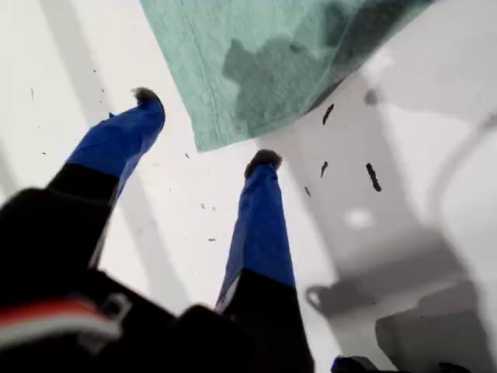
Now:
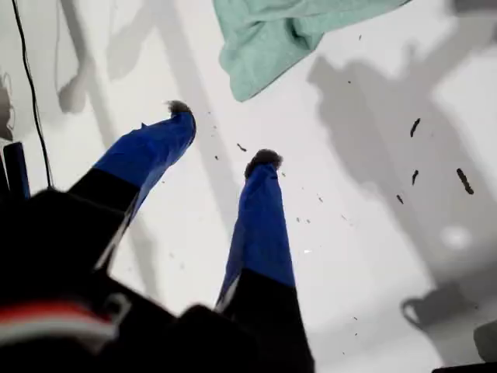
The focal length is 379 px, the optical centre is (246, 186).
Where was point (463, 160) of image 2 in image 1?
[374, 156]
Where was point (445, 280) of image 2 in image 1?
[349, 273]
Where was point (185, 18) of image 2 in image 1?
out of view
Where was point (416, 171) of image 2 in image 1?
[326, 162]
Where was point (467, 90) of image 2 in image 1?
[385, 78]
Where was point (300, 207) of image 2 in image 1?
[205, 190]
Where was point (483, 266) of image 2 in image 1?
[386, 264]
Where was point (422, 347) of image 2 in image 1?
[324, 334]
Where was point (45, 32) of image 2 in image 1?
out of view
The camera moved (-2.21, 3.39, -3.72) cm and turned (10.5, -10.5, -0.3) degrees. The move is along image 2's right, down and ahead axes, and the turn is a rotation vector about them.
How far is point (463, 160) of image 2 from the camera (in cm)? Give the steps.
Match in image 1: (374, 156)
Lens distortion: small
Without the rotation = (374, 156) rotated by (-10.5, 10.5, 0.3) degrees = (458, 227)
Shift in y = 227 - 160 = 67 px
Pixels from centre = 227 - 186 = 41 px
Depth = (focal length * move down - pixels from centre * move ahead) / shift = (379 * 3.39 - 41 * (-3.72)) / 67 = (1284.81 - (-152.52)) / 67 = 1437.33 / 67 = 21.5 cm
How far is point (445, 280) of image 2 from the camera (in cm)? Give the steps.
Match in image 1: (349, 273)
Lens distortion: small
Without the rotation = (349, 273) rotated by (-10.5, 10.5, 0.3) degrees = (438, 361)
Shift in y = 361 - 280 = 81 px
Pixels from centre = 361 - 186 = 175 px
Depth = (focal length * move down - pixels from centre * move ahead) / shift = (379 * 3.39 - 175 * (-3.72)) / 81 = (1284.81 - (-651)) / 81 = 1935.81 / 81 = 23.9 cm
